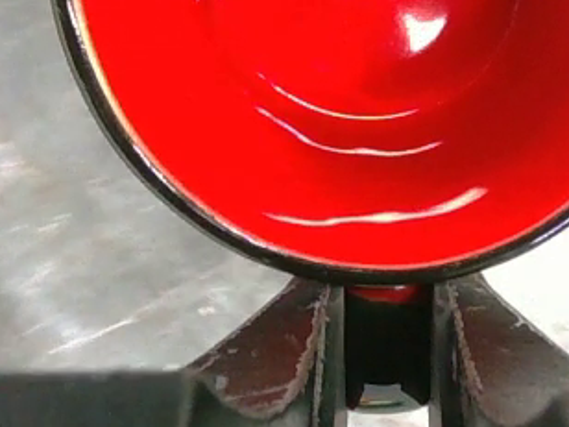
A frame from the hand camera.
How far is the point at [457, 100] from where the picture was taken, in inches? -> 4.9
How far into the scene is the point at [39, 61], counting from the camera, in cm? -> 25.6
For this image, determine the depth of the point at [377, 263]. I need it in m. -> 0.105
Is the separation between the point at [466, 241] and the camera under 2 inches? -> no
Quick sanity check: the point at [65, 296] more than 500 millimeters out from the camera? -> no
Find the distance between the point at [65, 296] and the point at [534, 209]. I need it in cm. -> 20.7
